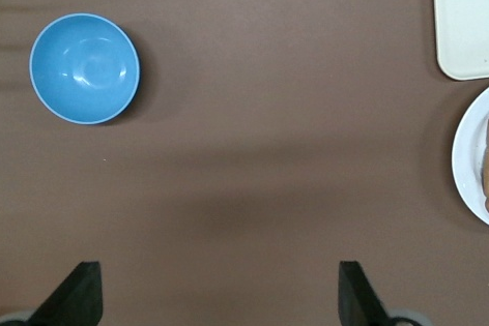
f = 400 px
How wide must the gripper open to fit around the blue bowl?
0.131 metres.
